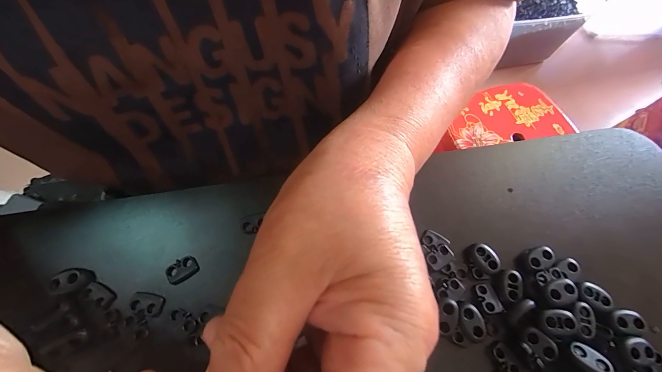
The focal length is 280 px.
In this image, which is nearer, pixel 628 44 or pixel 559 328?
pixel 559 328

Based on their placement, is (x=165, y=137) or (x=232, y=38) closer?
(x=232, y=38)

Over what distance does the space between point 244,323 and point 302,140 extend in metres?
0.139

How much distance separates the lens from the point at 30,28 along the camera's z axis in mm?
128

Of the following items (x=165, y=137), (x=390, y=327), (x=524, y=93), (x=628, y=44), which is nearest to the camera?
(x=390, y=327)

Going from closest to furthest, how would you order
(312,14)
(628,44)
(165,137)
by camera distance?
(312,14)
(165,137)
(628,44)

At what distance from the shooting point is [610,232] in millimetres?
197

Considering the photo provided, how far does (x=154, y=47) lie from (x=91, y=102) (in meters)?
0.047

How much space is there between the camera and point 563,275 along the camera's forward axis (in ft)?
0.579

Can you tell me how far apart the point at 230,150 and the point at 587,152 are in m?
0.277

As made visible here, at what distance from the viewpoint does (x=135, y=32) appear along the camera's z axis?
14.4 centimetres

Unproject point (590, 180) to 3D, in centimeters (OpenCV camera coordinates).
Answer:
(19.7, -0.4, 21.3)

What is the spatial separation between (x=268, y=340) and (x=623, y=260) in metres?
0.237

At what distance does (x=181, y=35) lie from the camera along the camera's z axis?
0.152 m

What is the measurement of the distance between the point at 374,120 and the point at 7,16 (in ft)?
0.548

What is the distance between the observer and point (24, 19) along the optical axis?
12.5 centimetres

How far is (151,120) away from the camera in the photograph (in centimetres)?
17.8

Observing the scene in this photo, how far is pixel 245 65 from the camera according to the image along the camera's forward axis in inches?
6.52

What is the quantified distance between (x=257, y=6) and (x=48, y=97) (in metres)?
0.118

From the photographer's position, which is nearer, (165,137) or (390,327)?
(390,327)

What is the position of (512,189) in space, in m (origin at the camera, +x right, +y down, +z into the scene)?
(0.134, 0.003, 0.208)

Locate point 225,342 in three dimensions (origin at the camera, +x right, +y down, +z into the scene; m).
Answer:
(-0.030, 0.045, 0.081)

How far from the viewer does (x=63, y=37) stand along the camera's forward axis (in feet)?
0.438
